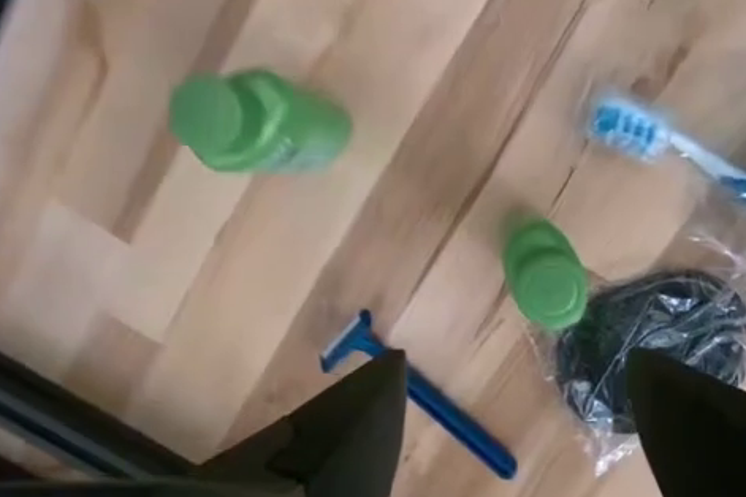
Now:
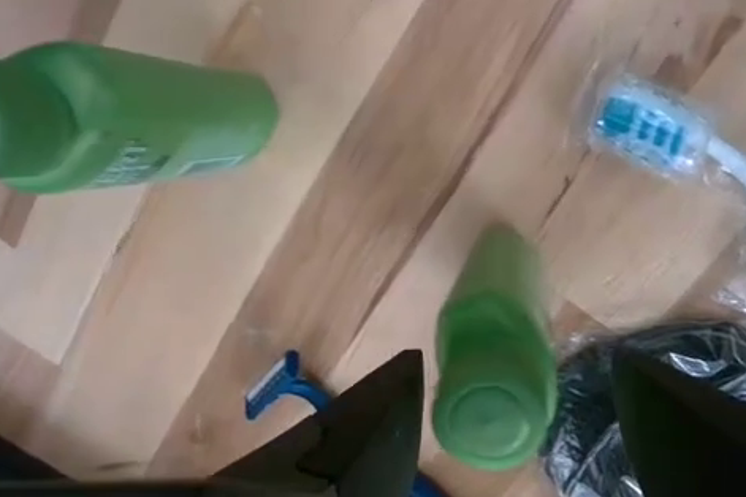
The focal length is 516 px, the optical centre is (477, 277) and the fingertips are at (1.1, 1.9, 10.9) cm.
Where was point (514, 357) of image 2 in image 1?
[568, 254]
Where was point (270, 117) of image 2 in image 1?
[346, 129]
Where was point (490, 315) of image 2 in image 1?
[542, 242]
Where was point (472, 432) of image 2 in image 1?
[543, 300]
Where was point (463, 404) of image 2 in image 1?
[535, 279]
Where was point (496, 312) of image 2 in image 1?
[546, 239]
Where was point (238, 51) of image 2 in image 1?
[323, 82]
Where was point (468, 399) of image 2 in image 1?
[538, 275]
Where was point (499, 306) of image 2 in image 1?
[549, 234]
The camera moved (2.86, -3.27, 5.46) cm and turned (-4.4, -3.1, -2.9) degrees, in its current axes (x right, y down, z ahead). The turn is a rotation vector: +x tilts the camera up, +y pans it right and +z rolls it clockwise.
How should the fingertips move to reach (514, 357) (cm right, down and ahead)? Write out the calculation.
In image 1: (568, 254)
Lens distortion: small
Without the rotation = (568, 254) rotated by (4.4, 3.1, 2.9) degrees = (600, 219)
Shift in y = 219 - 357 = -138 px
Pixels from centre = 219 - 277 = -58 px
Depth = (focal length * move down - pixels from centre * move ahead) / shift = (516 * (-3.27) - (-58) * 5.46) / (-138) = (-1687.32 - (-316.68)) / (-138) = -1370.64 / (-138) = 9.9 cm
Right of the camera = (x - centre x) * depth / focal length = (514 - 477) * 9.9 / 516 = 0.7 cm
Down from the camera = (y - centre y) * depth / focal length = (357 - 277) * 9.9 / 516 = 1.5 cm
Offset = (right, down, depth) - fingertips = (0.7, 1.5, 9.9) - (1.1, 1.9, 10.9) = (-0.4, -0.4, -1.0) cm
Between the fingers? yes
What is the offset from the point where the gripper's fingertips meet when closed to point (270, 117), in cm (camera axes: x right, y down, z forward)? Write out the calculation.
In image 1: (346, 129)
Lens distortion: small
Without the rotation = (346, 129) rotated by (4.4, 3.1, 2.9) degrees = (381, 81)
Shift in x = 381 - 270 = 111 px
Pixels from centre = 381 - 477 = -96 px
Depth = (focal length * move right - pixels from centre * move ahead) / shift = (516 * 2.86 - (-96) * 5.46) / 111 = (1475.76 - (-524.16)) / 111 = 1999.92 / 111 = 18.0 cm
Right of the camera = (x - centre x) * depth / focal length = (270 - 477) * 18.0 / 516 = -7.2 cm
Down from the camera = (y - centre y) * depth / focal length = (117 - 277) * 18.0 / 516 = -5.6 cm
Offset = (right, down, depth) - fingertips = (-7.2, -5.6, 18.0) - (1.1, 1.9, 10.9) = (-8.3, -7.5, 7.1) cm
Between the fingers? no
